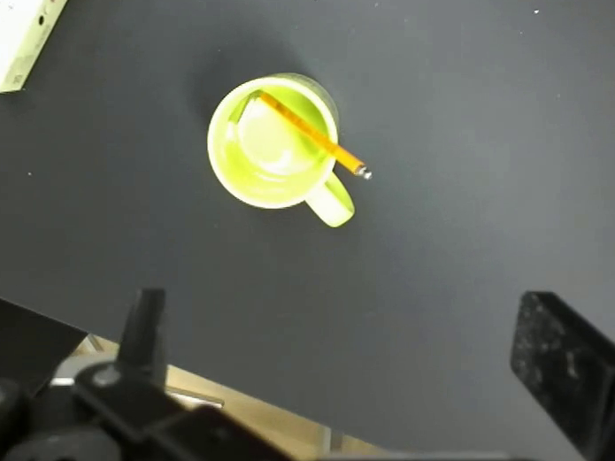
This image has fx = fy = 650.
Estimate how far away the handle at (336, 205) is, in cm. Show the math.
True span: about 3.3 cm
Edge pixels: (318, 186), (348, 219)
Apparent span = sqrt((348 - 318)^2 + (219 - 186)^2) = 45 px
Distance = focal length * true span / apparent span = 650 * 3.3 / 45 = 47.7 cm
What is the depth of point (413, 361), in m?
0.557
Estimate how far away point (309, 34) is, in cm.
49.4
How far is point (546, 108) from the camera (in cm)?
47.8
